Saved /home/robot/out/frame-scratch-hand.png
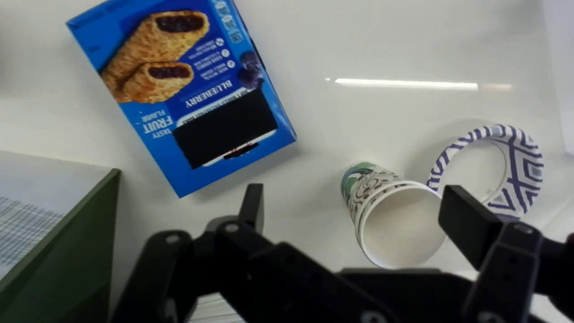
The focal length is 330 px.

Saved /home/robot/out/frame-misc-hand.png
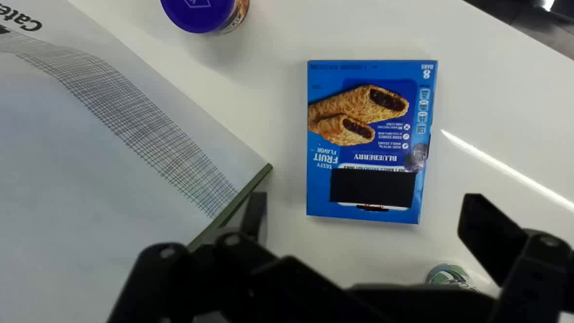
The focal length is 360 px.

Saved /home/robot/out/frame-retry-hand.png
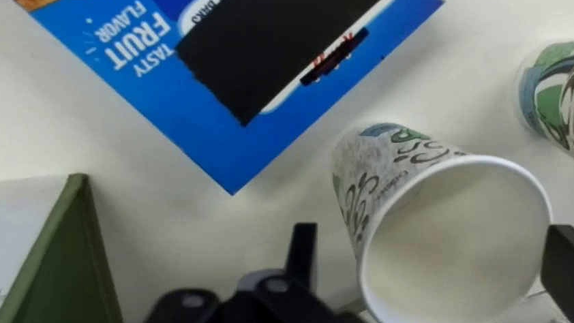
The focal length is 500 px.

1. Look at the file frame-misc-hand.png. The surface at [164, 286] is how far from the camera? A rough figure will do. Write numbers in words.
four inches
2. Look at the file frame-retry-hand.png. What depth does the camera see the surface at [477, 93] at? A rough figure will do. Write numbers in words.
twelve inches
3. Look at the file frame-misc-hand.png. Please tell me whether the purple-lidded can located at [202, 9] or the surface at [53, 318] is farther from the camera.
the purple-lidded can located at [202, 9]
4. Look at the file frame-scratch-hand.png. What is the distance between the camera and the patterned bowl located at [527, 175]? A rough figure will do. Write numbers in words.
sixteen inches
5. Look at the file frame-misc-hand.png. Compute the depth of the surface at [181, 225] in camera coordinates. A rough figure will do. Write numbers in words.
thirteen inches
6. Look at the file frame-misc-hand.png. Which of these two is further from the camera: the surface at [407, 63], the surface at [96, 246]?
the surface at [407, 63]
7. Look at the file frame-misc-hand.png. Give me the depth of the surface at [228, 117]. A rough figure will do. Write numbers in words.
twenty inches
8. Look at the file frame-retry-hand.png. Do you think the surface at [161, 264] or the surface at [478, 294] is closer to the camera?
the surface at [478, 294]
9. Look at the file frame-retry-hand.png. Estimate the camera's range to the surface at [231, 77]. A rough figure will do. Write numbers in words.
nine inches
